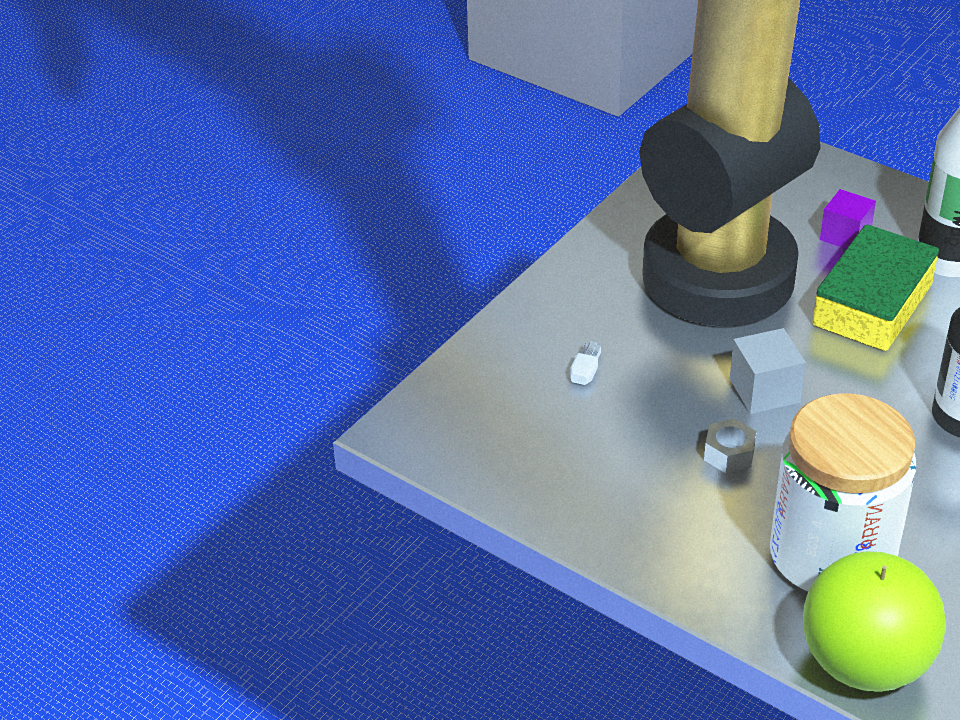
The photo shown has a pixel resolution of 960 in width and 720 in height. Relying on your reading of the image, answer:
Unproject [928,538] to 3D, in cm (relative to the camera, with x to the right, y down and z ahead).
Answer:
(29.0, 11.6, 111.9)

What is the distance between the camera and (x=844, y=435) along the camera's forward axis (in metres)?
1.034

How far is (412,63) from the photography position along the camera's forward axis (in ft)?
9.079

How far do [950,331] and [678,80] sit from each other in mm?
1617

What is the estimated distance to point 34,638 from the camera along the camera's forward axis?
75.55 inches

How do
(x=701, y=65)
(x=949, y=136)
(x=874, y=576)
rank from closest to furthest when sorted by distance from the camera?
1. (x=874, y=576)
2. (x=701, y=65)
3. (x=949, y=136)

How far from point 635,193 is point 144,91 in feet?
4.942

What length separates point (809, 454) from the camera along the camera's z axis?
1.023 m

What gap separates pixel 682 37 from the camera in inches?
106.67

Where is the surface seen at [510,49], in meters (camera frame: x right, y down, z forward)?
(0.048, -0.484, 2.696)

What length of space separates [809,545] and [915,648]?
0.322ft

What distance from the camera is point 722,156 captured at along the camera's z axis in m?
1.175

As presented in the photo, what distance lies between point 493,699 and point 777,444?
2.456ft

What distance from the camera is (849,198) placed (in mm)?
1339

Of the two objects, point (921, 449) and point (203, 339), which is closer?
point (921, 449)

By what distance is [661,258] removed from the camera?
50.49 inches

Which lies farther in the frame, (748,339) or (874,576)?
(748,339)
